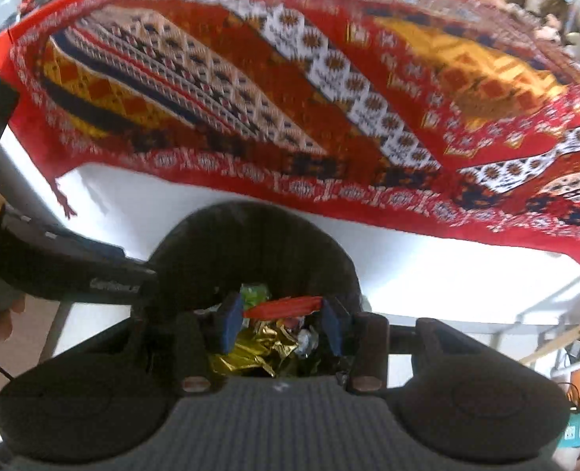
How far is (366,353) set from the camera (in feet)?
0.234

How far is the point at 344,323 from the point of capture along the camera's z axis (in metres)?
0.093

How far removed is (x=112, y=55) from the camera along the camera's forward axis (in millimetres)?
193

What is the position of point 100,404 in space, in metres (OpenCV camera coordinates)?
(-0.038, 0.035, 0.043)

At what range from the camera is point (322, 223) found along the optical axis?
1.297 feet

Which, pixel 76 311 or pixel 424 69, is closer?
pixel 424 69

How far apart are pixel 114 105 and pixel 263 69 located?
0.536 feet

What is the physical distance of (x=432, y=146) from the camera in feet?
0.758

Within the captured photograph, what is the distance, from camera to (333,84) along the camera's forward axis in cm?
20.2

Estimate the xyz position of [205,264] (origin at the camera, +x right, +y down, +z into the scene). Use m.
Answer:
(-0.131, 0.046, 0.443)

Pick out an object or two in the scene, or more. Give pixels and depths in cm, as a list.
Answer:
- similar red wrapper [285,307]: 14.5 cm
- red patterned blanket [285,96]: 21.8 cm

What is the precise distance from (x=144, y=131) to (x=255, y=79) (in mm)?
142

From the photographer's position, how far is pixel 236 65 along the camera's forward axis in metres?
0.203

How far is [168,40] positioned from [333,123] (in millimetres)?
157

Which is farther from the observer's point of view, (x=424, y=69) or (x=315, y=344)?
(x=315, y=344)

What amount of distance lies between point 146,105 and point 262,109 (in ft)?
0.390

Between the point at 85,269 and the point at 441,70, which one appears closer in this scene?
the point at 85,269

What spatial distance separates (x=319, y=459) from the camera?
0.038 metres
